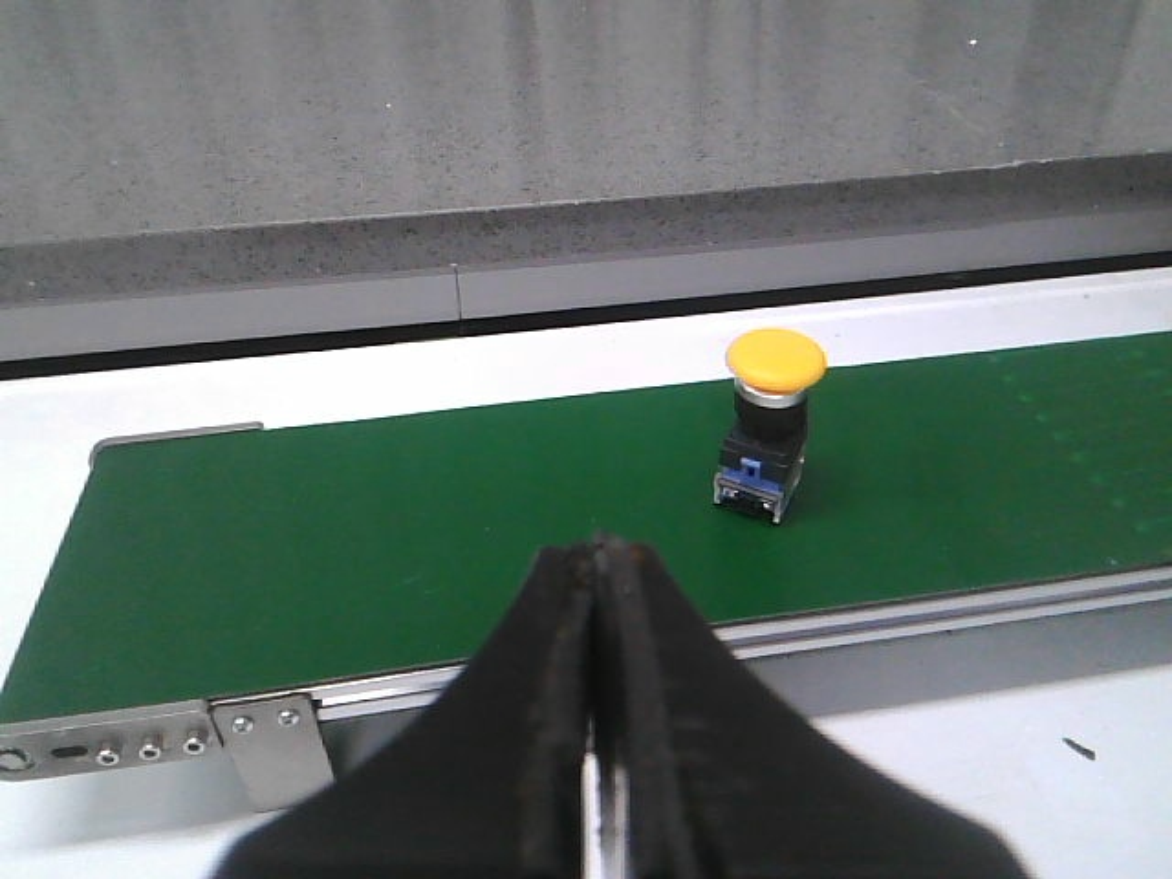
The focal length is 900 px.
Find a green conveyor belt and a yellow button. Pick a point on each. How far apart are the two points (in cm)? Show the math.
Green conveyor belt: pixel (233, 563), depth ≈ 36.7 cm
Yellow button: pixel (775, 361), depth ≈ 34.3 cm
Offset in the image plane ≈ 23.0 cm
Depth offset = 36.7 - 34.3 = 2.4 cm
Distance = √(offset in the image plane² + depth offset²) = √(23.0² + 2.4²) = 23.1 cm
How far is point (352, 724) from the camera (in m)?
0.37
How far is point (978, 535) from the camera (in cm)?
36.8
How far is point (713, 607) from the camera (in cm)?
34.4
